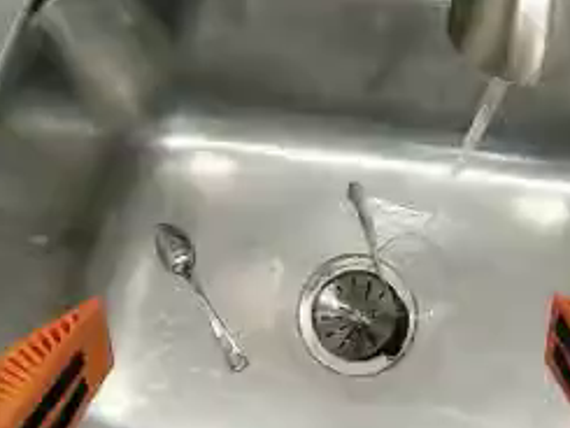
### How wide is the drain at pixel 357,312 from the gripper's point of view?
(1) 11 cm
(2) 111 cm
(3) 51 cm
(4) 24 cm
1

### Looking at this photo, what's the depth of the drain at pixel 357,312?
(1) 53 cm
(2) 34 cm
1

